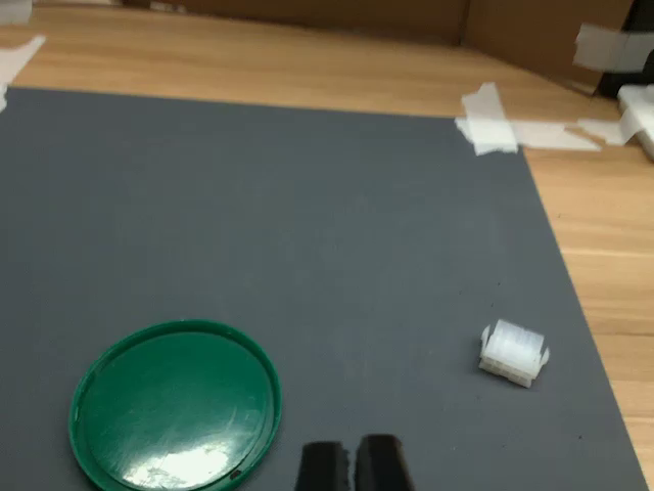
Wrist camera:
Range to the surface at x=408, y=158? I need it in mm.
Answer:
423
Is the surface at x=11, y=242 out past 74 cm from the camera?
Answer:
No
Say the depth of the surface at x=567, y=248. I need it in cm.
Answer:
36.8
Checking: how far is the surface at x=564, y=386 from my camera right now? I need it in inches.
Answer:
11.7
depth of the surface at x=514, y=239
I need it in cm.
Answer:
37.0
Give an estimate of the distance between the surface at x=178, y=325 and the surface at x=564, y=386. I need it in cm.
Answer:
18.6
